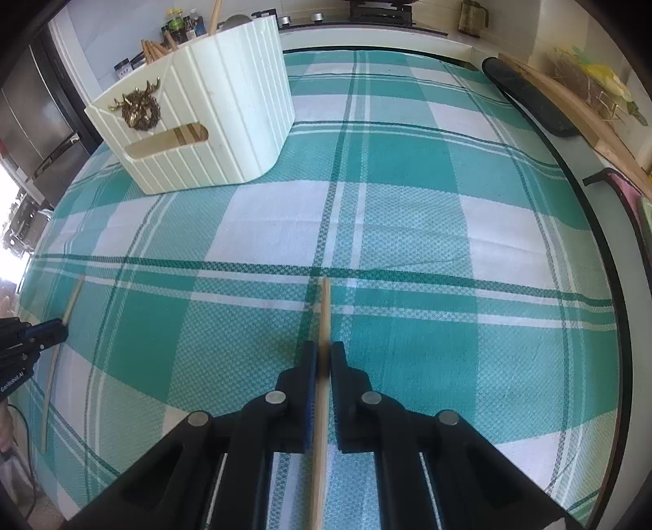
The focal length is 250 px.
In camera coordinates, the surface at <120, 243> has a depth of 0.18 m.
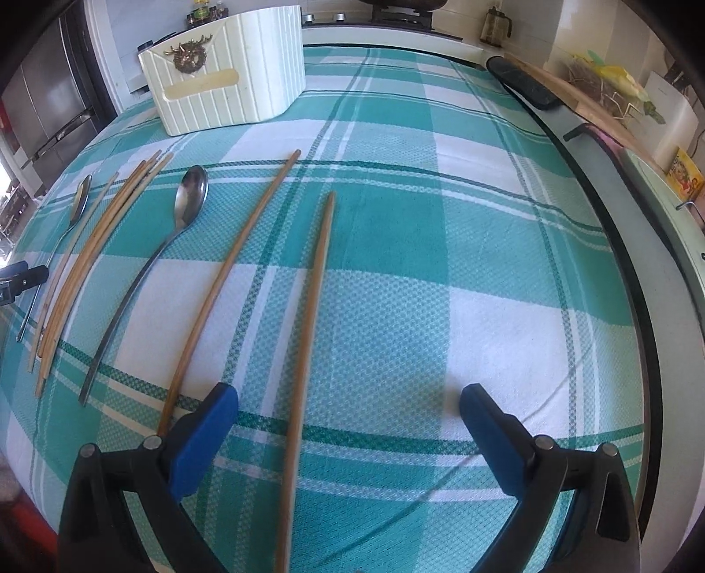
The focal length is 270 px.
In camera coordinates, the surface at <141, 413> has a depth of 0.10 m.
